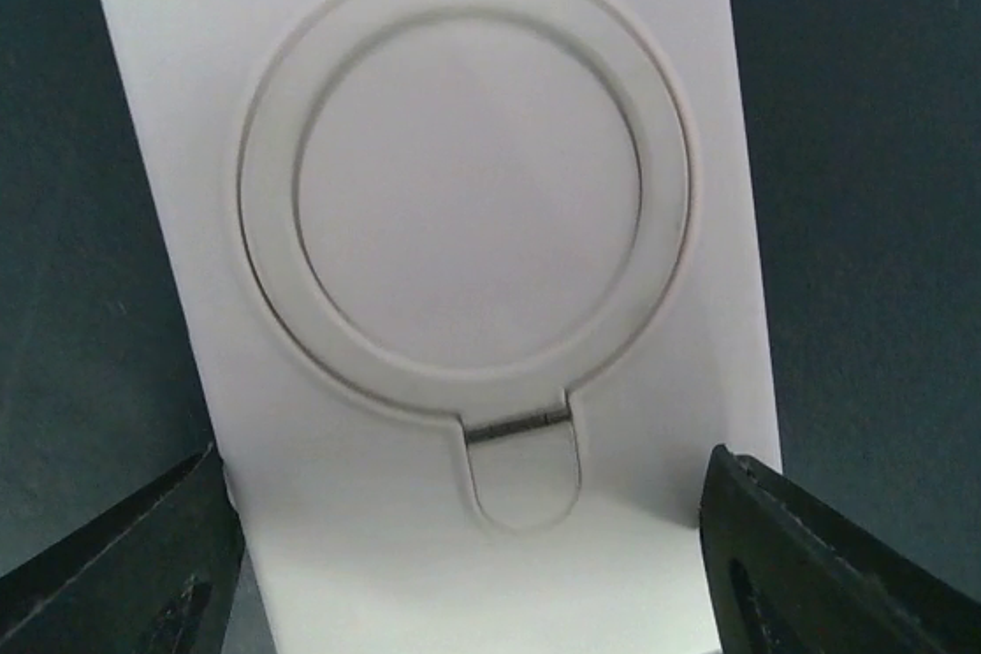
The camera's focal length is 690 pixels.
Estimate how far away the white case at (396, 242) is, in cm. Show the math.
Actual span: about 7.7 cm
Endpoints: (175, 268), (751, 201)
Apparent span = sqrt((751 - 175)^2 + (268 - 201)^2) = 580 px
Depth = focal length * actual span / apparent span = 690 * 7.7 / 580 = 9.2 cm
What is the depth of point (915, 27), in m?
0.105
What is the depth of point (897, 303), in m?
0.112
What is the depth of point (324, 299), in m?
0.089
